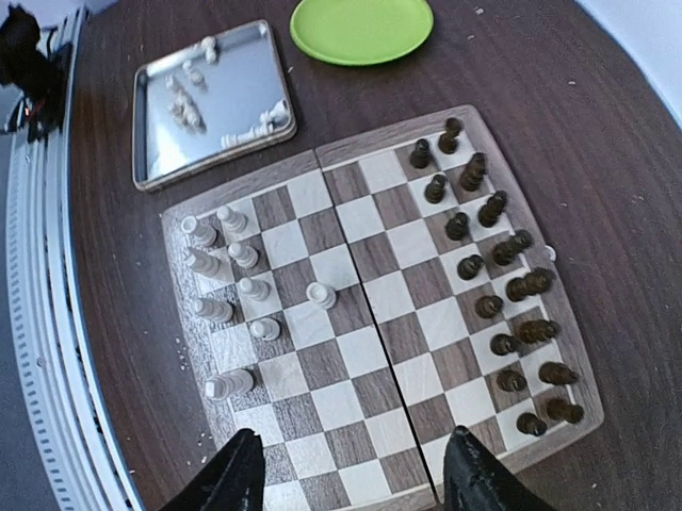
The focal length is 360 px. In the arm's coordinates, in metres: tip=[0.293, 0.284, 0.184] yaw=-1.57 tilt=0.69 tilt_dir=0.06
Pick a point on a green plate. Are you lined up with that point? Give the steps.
Green plate: at (346, 32)
Spot straight below the gripper: (363, 392)
Gap right in the image ~ -0.007 m
Gap up in the image ~ 0.347 m
Image right, in the arm's axes = (cos(yaw), sin(yaw)) = (cos(-1.57), sin(-1.57)) = (0.001, -1.000)
Image up, in the arm's axes = (-sin(yaw), cos(yaw)) = (1.000, 0.001)
Move = gap right * image right + gap up * image up = -0.007 * (0.001, -1.000) + 0.347 * (1.000, 0.001) = (0.347, 0.007) m
Target = tip + move = (0.293, 0.284) + (0.347, 0.007) = (0.640, 0.291) m
Distance to move = sqrt(0.347**2 + 0.007**2) = 0.347 m
Lined up (within 0.02 m)? 0.347 >= 0.02, so no
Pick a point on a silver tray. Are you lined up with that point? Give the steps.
Silver tray: at (245, 82)
Spot straight below the gripper: (363, 392)
Gap right in the image ~ -0.113 m
Gap up in the image ~ 0.290 m
Image right, in the arm's axes = (cos(yaw), sin(yaw)) = (cos(-1.57), sin(-1.57)) = (0.001, -1.000)
Image up, in the arm's axes = (-sin(yaw), cos(yaw)) = (1.000, 0.001)
Move = gap right * image right + gap up * image up = -0.113 * (0.001, -1.000) + 0.290 * (1.000, 0.001) = (0.290, 0.113) m
Target = tip + move = (0.293, 0.284) + (0.290, 0.113) = (0.583, 0.397) m
Distance to move = sqrt(0.290**2 + 0.113**2) = 0.311 m
Lined up (within 0.02 m)? 0.311 >= 0.02, so no
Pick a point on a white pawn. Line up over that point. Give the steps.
White pawn: at (321, 293)
Spot straight below the gripper: (363, 392)
Gap right in the image ~ -0.027 m
Gap up in the image ~ 0.068 m
Image right, in the arm's axes = (cos(yaw), sin(yaw)) = (cos(-1.57), sin(-1.57)) = (0.001, -1.000)
Image up, in the arm's axes = (-sin(yaw), cos(yaw)) = (1.000, 0.001)
Move = gap right * image right + gap up * image up = -0.027 * (0.001, -1.000) + 0.068 * (1.000, 0.001) = (0.068, 0.027) m
Target = tip + move = (0.293, 0.284) + (0.068, 0.027) = (0.361, 0.311) m
Distance to move = sqrt(0.068**2 + 0.027**2) = 0.073 m
Lined up already (within 0.02 m)? 0.073 >= 0.02, so no
